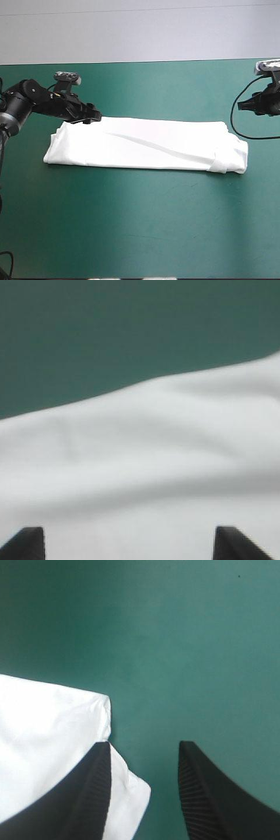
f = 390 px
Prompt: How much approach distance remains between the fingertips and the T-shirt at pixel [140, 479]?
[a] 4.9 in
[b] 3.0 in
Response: [a]

